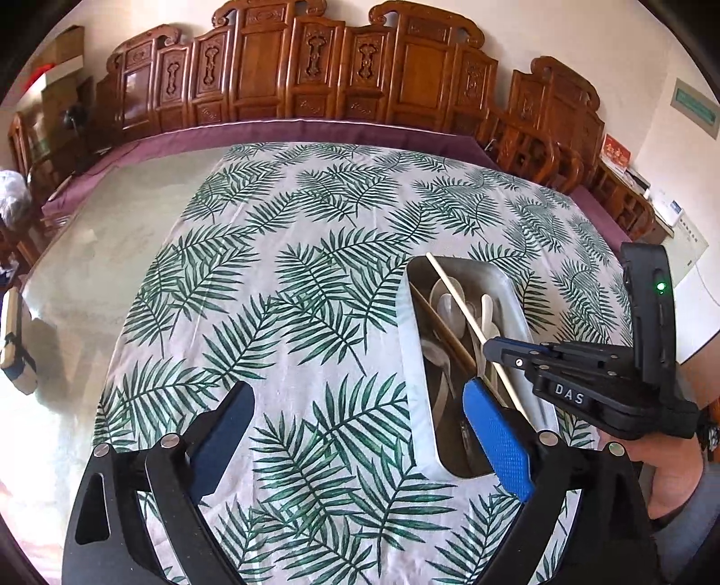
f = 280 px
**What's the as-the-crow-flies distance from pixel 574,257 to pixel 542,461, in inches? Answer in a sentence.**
Pixel 574,257 and pixel 542,461 are 21.4 in apart.

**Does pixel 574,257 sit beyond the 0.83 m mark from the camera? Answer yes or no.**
No.

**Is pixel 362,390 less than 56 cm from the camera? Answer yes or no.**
Yes.

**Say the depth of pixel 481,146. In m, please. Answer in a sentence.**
The depth of pixel 481,146 is 1.009 m.

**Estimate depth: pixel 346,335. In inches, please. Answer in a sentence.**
From the lens, pixel 346,335 is about 10.7 in away.

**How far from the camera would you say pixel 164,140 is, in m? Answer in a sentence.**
The estimated depth of pixel 164,140 from the camera is 0.825 m.

